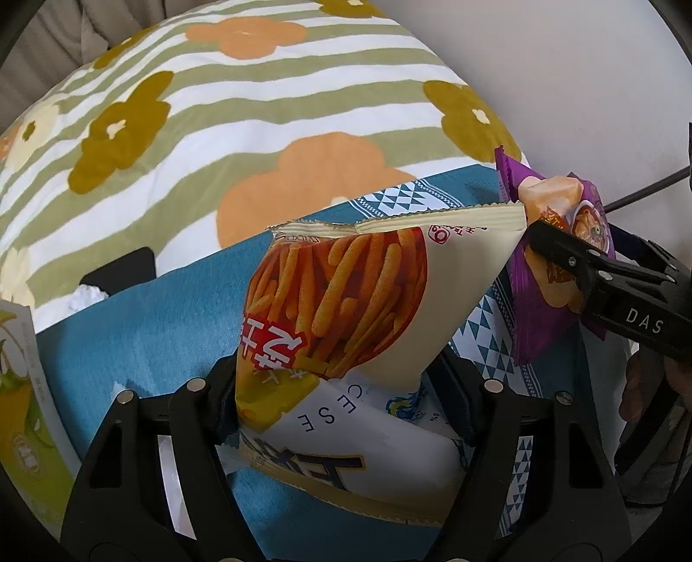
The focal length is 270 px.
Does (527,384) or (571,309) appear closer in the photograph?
(571,309)

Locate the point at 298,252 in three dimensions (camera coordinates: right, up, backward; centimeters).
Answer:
(-1.4, 0.4, -7.9)

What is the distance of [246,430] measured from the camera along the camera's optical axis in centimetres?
7.3

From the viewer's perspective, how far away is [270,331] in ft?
0.241

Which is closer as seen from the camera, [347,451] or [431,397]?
[347,451]

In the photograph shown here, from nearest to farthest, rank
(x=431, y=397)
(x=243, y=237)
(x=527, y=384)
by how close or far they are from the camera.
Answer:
1. (x=431, y=397)
2. (x=527, y=384)
3. (x=243, y=237)

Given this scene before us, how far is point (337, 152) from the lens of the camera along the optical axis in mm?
382

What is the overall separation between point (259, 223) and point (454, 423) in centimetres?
29.2

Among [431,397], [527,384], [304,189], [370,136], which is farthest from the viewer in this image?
[370,136]

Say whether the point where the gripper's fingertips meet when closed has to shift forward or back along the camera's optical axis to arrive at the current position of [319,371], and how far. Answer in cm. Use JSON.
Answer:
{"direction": "back", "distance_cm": 5.6}

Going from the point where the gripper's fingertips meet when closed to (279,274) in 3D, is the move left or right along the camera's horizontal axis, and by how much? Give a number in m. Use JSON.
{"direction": "left", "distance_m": 0.020}

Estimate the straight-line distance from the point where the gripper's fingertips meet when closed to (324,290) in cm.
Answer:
6.3

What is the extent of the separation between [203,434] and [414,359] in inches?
2.66

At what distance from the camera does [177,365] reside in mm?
124

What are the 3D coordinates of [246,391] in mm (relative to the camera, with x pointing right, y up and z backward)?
(-31, -39, -73)

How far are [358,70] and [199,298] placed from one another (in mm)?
552

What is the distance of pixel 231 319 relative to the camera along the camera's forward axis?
0.137 m

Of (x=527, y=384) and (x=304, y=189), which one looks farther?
(x=304, y=189)

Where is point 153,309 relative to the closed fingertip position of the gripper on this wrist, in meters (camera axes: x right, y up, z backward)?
(-0.120, 0.008, -0.003)

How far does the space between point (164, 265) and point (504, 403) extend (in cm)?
36.5

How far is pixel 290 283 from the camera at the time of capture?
0.248 ft

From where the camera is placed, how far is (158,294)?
14.0 cm

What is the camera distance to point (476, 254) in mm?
73

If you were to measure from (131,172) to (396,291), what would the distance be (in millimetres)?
457

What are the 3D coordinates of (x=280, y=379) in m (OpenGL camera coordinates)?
(-0.019, -0.033, -0.072)

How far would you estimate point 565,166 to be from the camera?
0.480 metres

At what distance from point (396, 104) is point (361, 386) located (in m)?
0.516
